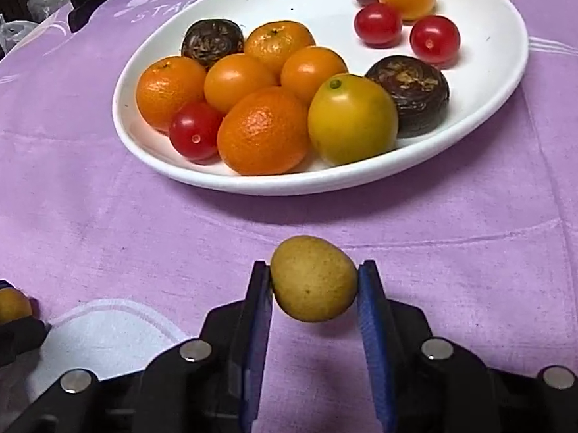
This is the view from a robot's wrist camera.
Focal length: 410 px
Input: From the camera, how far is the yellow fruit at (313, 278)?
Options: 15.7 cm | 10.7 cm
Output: 10.7 cm
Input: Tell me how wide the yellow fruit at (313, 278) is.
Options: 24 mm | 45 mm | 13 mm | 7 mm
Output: 24 mm
